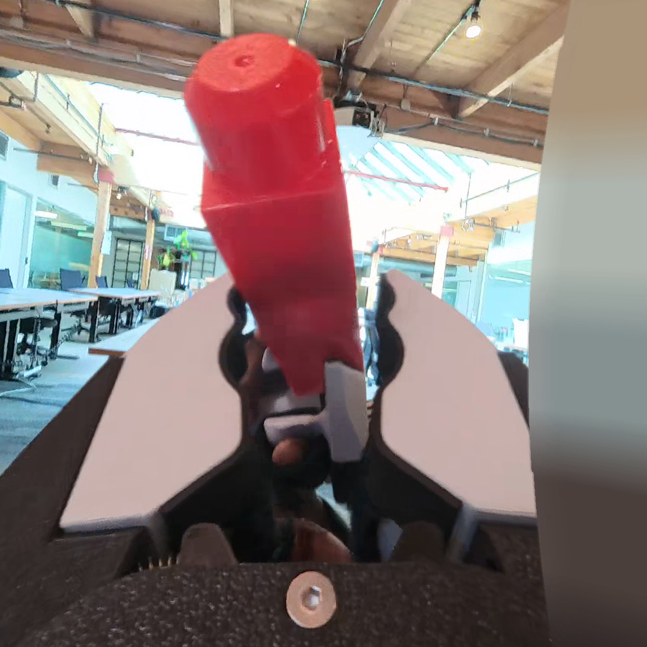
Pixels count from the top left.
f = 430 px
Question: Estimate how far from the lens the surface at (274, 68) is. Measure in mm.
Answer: Around 71 millimeters.

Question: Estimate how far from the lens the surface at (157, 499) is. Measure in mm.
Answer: Around 65 millimeters.

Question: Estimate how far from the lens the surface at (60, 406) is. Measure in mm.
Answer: Around 3318 millimeters.

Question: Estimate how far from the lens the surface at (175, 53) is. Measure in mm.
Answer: Around 3997 millimeters.

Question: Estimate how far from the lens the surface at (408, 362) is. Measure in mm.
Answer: Around 91 millimeters.

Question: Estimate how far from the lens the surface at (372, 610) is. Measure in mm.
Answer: Around 50 millimeters.

